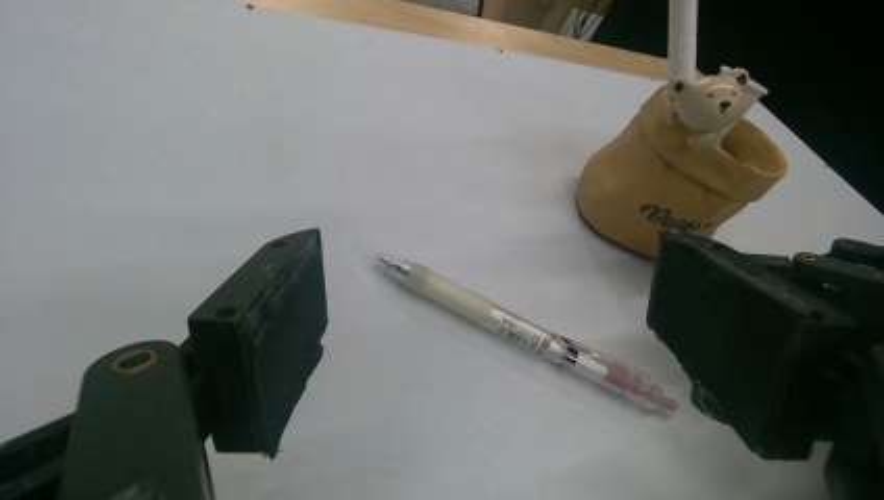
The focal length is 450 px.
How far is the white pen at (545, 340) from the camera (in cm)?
20.1
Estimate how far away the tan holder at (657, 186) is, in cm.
24.2
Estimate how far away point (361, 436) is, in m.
0.153
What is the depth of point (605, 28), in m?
1.405
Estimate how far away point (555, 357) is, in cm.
19.5
